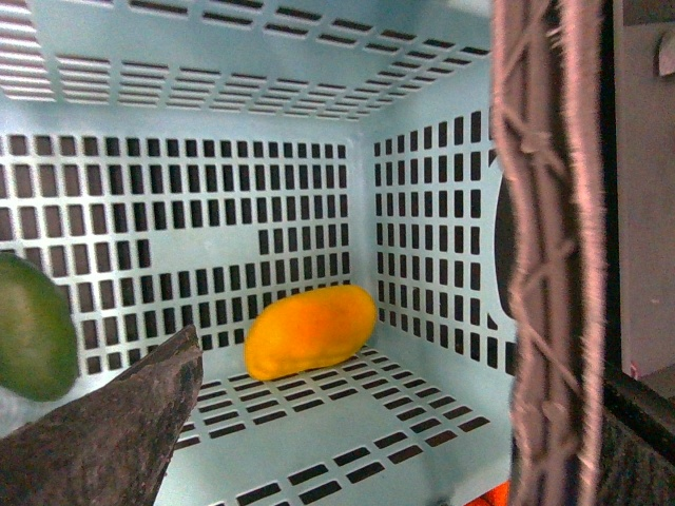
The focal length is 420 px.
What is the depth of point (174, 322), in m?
0.33
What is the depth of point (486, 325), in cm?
31.7
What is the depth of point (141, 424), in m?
0.08
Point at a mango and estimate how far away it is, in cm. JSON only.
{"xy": [314, 329], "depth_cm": 34.4}
